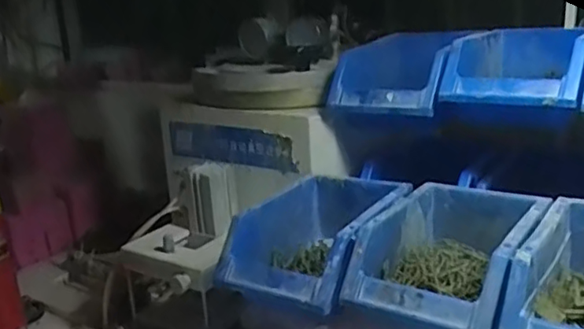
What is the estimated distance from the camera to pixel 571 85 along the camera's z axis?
51.4 cm

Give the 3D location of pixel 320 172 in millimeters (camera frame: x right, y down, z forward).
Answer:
(33, 9, 679)

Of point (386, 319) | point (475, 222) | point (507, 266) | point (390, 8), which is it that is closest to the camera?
point (507, 266)

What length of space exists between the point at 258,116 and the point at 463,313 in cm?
36.4

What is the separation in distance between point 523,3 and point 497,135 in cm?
43.5

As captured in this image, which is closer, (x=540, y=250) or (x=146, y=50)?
(x=540, y=250)

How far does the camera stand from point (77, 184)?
1026mm

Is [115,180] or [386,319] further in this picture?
[115,180]

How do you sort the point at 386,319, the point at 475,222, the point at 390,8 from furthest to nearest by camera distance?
the point at 390,8, the point at 475,222, the point at 386,319

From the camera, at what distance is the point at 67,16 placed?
160.2 centimetres

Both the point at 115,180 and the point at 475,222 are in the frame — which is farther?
the point at 115,180

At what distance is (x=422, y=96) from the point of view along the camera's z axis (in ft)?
1.94

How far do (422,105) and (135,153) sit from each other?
0.84 meters

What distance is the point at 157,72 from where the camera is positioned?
4.179 feet

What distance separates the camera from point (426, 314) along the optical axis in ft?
1.48

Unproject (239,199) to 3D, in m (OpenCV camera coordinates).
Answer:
(-0.063, 0.042, 0.717)

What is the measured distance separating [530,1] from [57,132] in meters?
0.82

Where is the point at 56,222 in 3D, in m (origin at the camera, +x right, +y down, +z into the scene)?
(-0.403, 0.099, 1.026)

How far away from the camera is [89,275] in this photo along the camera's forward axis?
0.91 metres

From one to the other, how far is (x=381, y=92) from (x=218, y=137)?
0.22 meters

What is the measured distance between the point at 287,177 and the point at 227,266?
17.6 centimetres

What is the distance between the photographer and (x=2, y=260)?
712 mm

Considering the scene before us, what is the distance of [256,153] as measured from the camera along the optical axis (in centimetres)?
72.2
